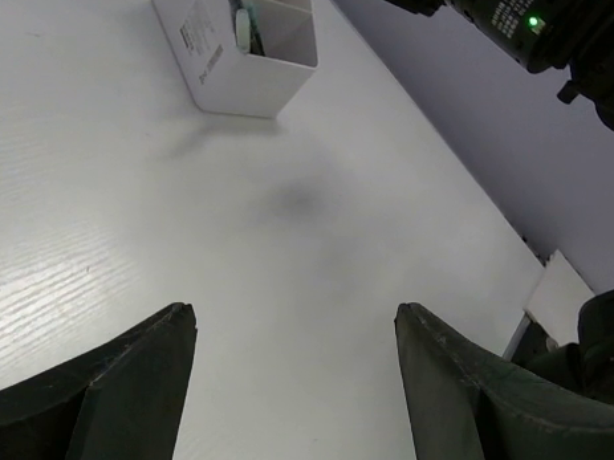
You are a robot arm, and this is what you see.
To grasp the white box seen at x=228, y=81, the jaws have to slide left.
